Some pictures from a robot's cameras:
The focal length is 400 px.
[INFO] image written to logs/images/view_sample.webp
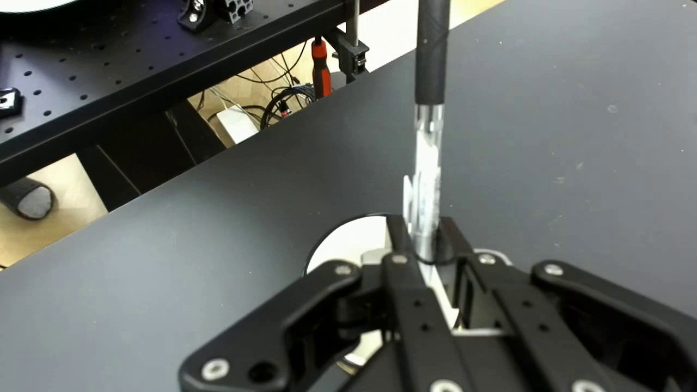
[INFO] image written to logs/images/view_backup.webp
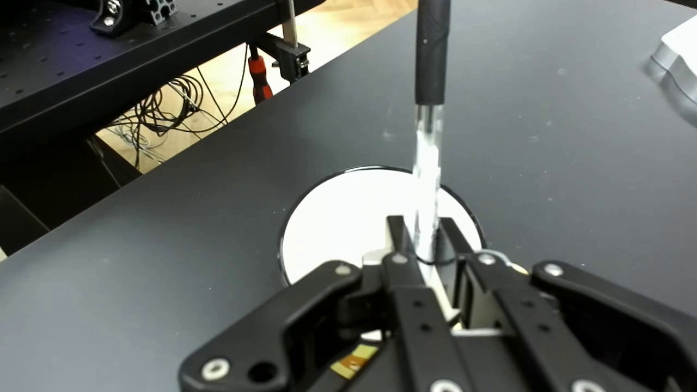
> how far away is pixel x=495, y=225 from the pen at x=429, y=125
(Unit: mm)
177 millimeters.
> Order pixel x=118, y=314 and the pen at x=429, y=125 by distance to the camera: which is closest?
The pen at x=429, y=125.
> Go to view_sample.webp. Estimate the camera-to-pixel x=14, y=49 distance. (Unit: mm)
369 millimeters.
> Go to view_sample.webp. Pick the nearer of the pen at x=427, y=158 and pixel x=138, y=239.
The pen at x=427, y=158.
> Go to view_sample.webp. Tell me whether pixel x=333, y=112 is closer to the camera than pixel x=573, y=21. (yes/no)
Yes.
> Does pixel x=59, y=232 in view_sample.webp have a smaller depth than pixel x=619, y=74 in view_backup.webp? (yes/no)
No.
